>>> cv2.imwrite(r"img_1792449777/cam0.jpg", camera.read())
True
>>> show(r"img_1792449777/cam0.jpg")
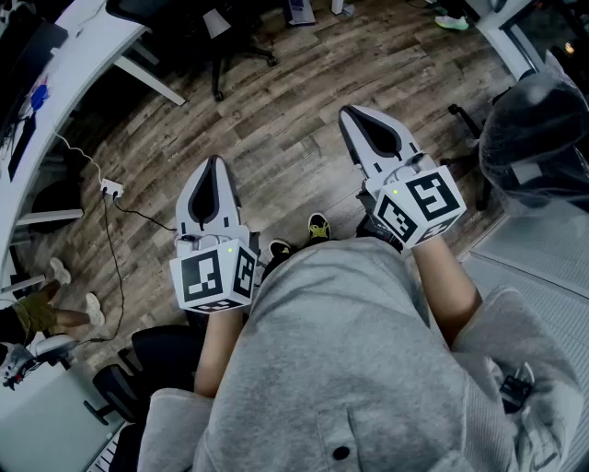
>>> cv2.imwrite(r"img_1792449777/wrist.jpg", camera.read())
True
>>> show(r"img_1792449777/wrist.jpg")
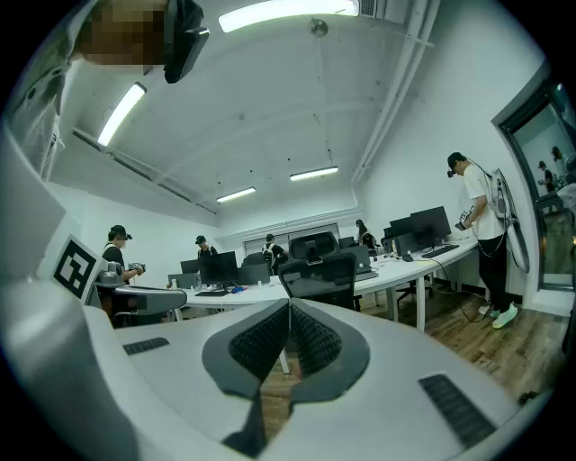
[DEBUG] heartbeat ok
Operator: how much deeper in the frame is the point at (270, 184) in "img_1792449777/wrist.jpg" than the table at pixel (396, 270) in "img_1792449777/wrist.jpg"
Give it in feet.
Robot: 11.2ft
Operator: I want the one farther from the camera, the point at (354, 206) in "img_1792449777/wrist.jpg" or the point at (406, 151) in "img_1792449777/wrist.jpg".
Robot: the point at (354, 206) in "img_1792449777/wrist.jpg"
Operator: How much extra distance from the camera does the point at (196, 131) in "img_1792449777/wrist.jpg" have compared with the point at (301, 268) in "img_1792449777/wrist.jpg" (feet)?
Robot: 3.9ft
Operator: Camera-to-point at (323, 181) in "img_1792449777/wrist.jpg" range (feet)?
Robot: 14.6ft
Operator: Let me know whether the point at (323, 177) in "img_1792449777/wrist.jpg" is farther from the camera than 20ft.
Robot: no
